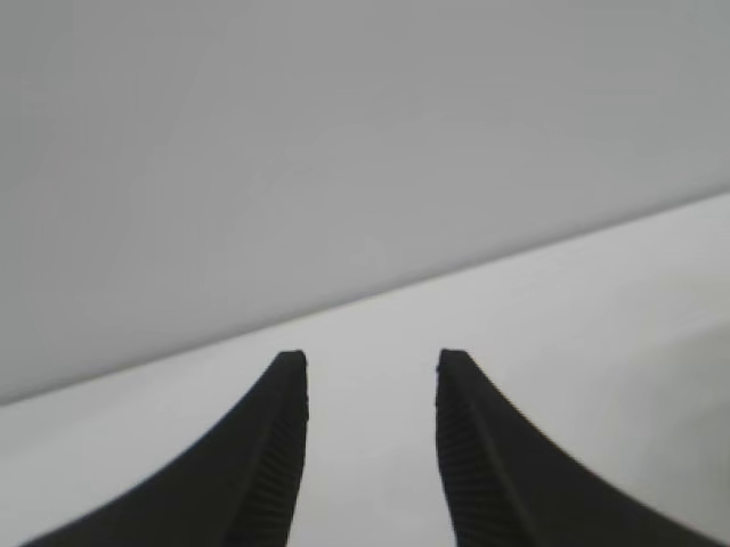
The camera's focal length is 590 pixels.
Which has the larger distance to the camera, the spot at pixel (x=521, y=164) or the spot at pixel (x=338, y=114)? the spot at pixel (x=521, y=164)
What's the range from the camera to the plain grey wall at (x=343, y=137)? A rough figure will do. roughly 40 centimeters
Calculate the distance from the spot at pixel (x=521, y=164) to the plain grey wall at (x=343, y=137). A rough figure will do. roughly 14 centimeters
